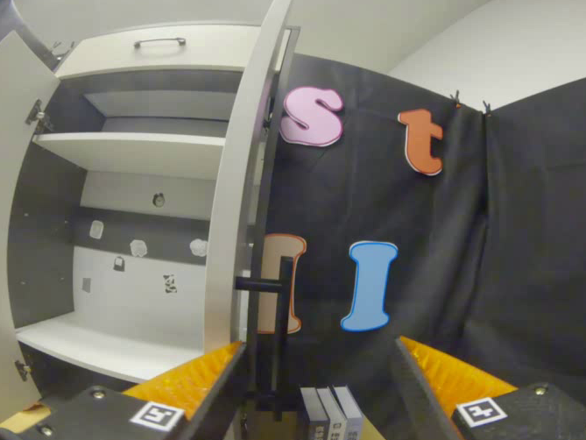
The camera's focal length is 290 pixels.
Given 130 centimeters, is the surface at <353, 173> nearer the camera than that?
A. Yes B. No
A
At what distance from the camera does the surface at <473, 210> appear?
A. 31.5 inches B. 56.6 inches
A
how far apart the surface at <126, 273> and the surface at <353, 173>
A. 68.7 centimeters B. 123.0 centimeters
A
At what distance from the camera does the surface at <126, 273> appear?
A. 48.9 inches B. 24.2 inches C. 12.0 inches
B
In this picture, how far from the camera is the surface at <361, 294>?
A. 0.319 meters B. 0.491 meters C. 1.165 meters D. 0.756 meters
D
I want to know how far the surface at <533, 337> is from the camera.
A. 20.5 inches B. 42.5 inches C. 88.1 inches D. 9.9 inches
A
